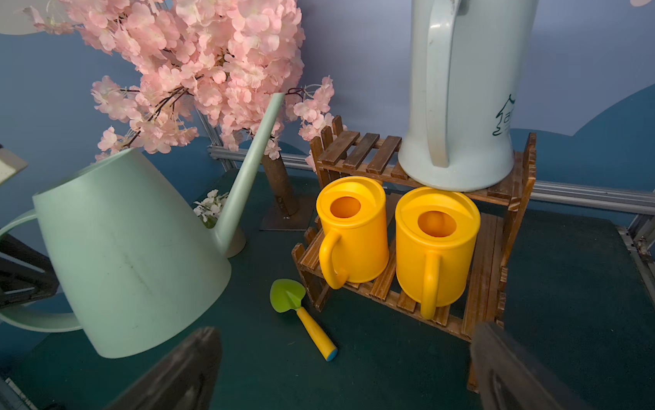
The yellow handle near (303, 316) and the spot at pixel (628, 249) sit about 66.6cm from each other.
The spot at pixel (502, 163) and the spot at pixel (403, 278) sit about 17.8cm from each other.
The spot at pixel (625, 54) and the spot at pixel (274, 314) sit about 76.1cm from each other.
The spot at pixel (631, 347) and the spot at pixel (170, 399) sit about 63.2cm from each other.
Relative to the camera, the yellow handle near (303, 316) sits at a depth of 50.9cm.
The depth of the spot at pixel (274, 314) is 55.2cm.
